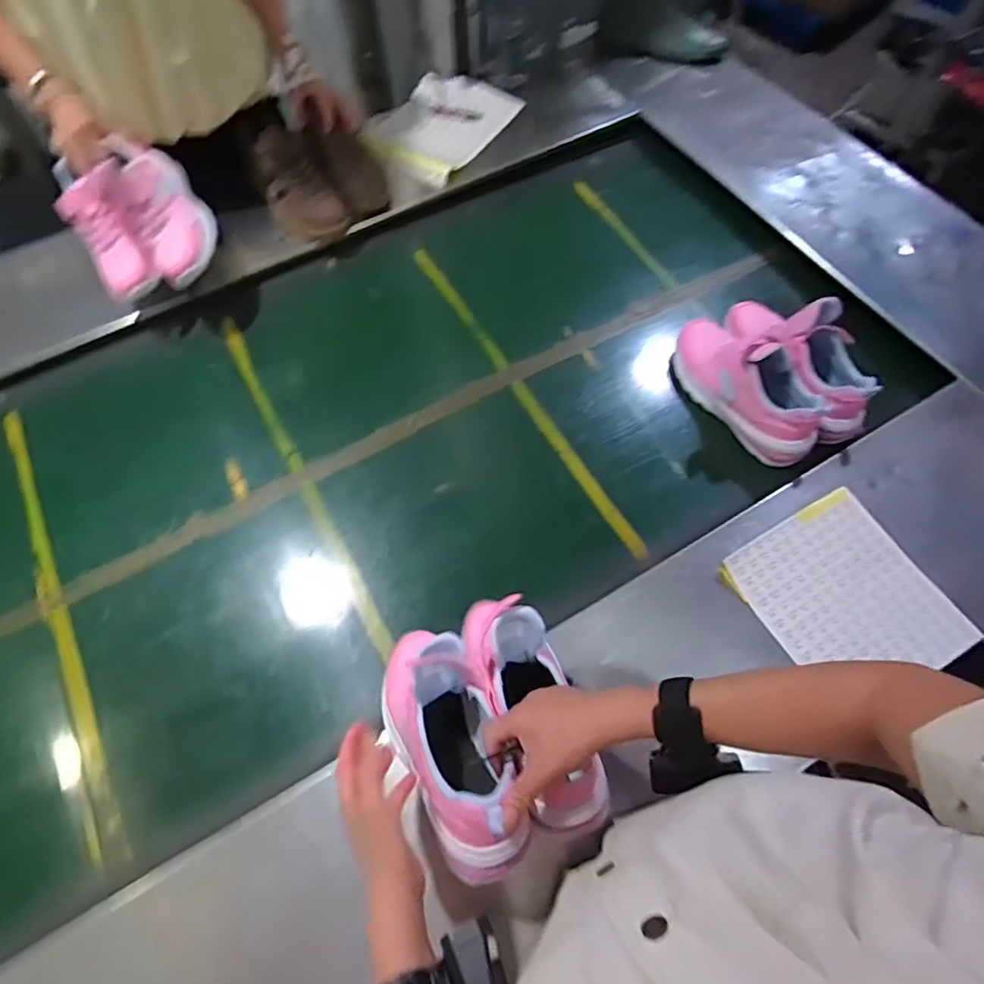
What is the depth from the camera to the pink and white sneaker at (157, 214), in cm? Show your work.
Opposite edges: (119, 138), (186, 289)
True size parallel to the image plane ≈ 24.6 cm
Size in the image = sqrt((186 - 119)^2 + (289 - 138)^2) = 165 px
Focal length ≈ 600 px
Depth = focal length * true size / size in the image = 600 * 24.6 / 165 = 89.5 cm
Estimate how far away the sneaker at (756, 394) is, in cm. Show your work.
Opposite edges: (684, 325), (815, 445)
True size parallel to the image plane ≈ 25.1 cm
Size in the image = sqrt((815 - 684)^2 + (445 - 325)^2) = 178 px
Depth = focal length * true size / size in the image = 600 * 25.1 / 178 = 84.6 cm
